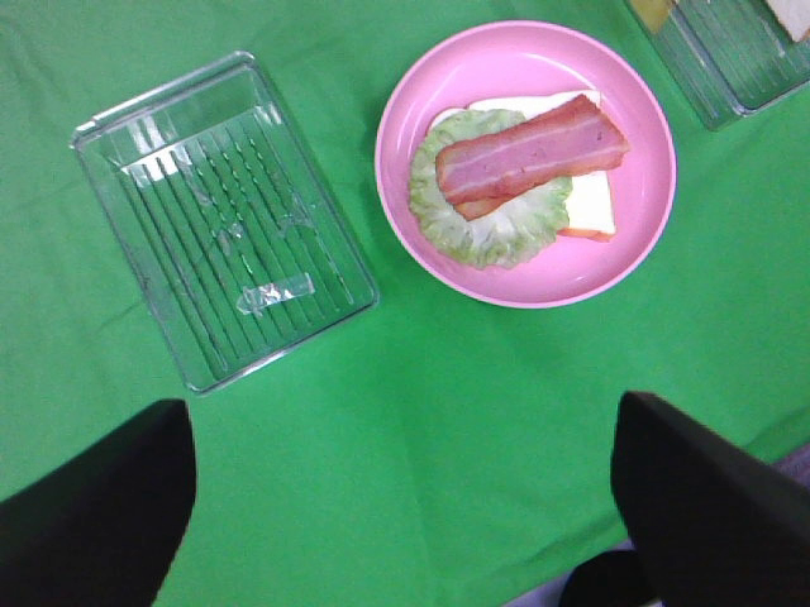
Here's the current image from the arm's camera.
**My fingers need to get to the bacon strip. Left or right, up or down, forward or back, by how much each?**
0.123 m to the right, 0.006 m up and 0.338 m forward to reach the bacon strip.

